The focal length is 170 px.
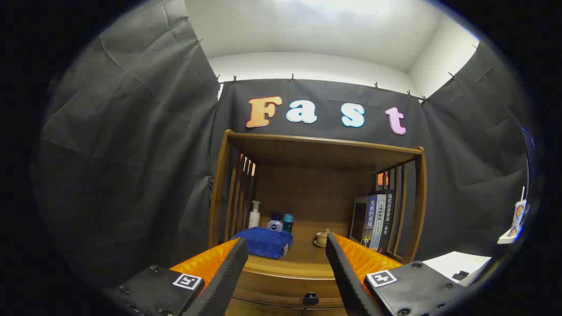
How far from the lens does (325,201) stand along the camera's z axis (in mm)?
727

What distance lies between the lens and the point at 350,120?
1.29 m

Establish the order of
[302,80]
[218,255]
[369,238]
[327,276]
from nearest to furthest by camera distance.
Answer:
[218,255]
[327,276]
[369,238]
[302,80]

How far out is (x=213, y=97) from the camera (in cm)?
136.2

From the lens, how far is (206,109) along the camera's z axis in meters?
1.27

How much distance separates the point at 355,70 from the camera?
204.1cm

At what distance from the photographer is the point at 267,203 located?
765mm

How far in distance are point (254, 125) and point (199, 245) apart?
117.7 centimetres

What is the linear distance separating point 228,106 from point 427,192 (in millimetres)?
1899

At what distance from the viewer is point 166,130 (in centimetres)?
80.0

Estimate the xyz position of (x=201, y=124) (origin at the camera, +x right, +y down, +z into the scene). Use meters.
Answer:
(-0.607, -0.305, 1.198)

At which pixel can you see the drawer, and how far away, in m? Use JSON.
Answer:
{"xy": [287, 293], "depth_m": 0.312}

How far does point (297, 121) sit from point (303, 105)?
18.0cm

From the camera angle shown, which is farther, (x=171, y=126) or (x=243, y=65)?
(x=243, y=65)

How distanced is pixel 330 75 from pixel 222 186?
7.416 ft

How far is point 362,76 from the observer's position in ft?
6.52

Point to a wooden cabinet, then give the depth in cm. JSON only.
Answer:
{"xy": [313, 183], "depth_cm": 76.1}

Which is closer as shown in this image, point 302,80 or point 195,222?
point 195,222

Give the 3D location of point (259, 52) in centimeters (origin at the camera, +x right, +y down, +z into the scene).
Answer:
(-38.0, -207.9, 238.7)

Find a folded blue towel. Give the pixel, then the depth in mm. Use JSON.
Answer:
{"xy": [263, 241], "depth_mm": 473}

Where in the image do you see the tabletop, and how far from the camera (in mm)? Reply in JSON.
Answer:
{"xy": [303, 261], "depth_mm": 433}
